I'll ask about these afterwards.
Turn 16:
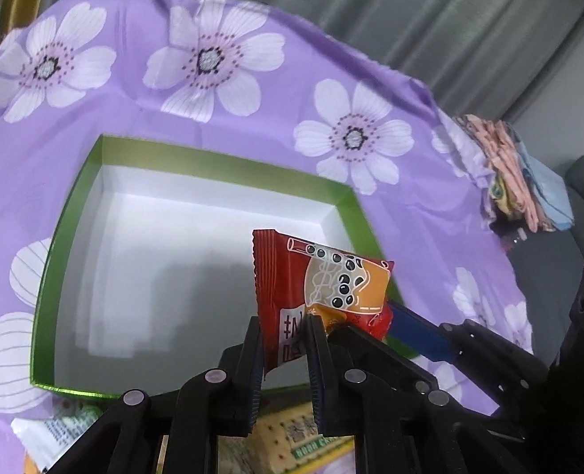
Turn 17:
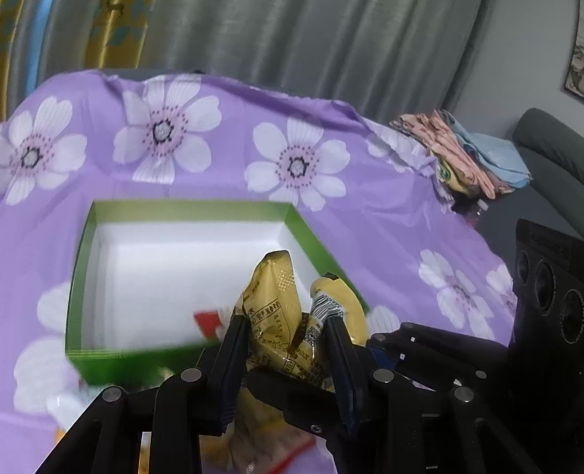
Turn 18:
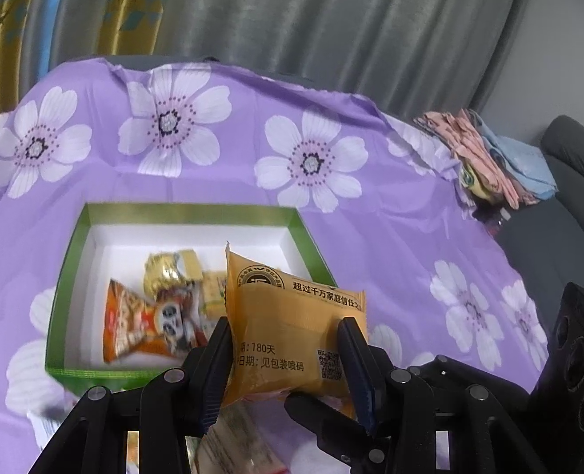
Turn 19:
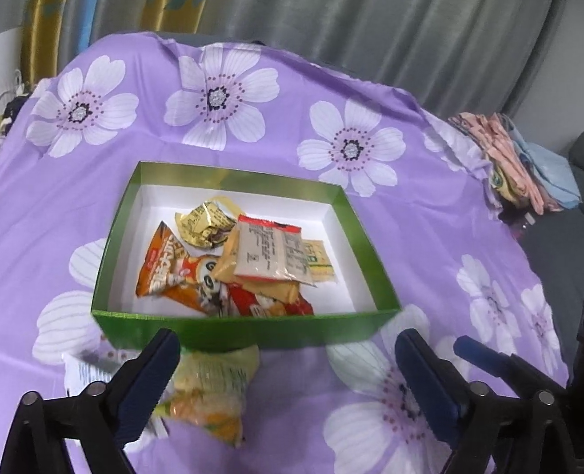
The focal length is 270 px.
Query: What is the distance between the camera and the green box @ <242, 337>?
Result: Estimated at 209 mm.
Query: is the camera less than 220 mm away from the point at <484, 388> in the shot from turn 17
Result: Yes.
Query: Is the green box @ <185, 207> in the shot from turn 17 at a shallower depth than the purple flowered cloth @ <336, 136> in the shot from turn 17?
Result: Yes.
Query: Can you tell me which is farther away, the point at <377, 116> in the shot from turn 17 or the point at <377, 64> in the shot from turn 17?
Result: The point at <377, 116> in the shot from turn 17 is more distant.
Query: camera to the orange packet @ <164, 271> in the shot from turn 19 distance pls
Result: Estimated at 220 mm.
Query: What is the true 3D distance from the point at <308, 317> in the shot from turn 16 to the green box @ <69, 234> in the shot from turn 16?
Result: About 166 mm apart.
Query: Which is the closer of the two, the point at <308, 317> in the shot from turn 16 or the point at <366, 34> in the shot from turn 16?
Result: I'd say the point at <308, 317> in the shot from turn 16.
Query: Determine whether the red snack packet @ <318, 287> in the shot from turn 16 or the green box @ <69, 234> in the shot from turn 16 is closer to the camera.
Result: The red snack packet is closest.
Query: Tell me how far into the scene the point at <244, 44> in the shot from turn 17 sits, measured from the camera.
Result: That's 773 mm.
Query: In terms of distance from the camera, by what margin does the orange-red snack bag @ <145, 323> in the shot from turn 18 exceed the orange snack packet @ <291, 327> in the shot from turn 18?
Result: Something like 96 mm.
